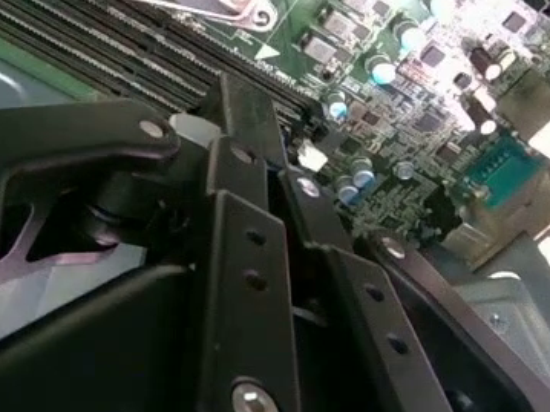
In this image, the depth of the spot at x=109, y=328 is roughly 75 mm.
The camera is separated from the spot at x=434, y=19 by 210 mm.
The photo places the spot at x=97, y=253 at a depth of 110 mm.
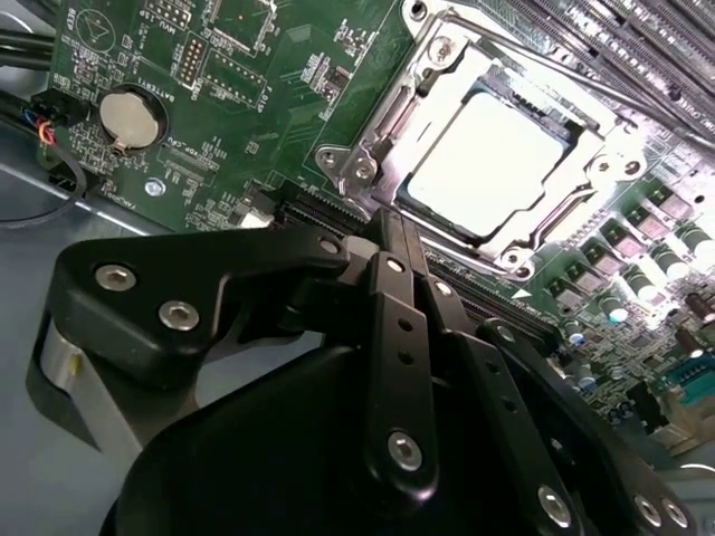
In this image, the depth of the green motherboard located at x=240, y=101 is roughly 153 mm.
The camera is separated from the metal socket located at x=374, y=124 by 150 mm.
The photo places the spot at x=593, y=75 at a depth of 140 mm.
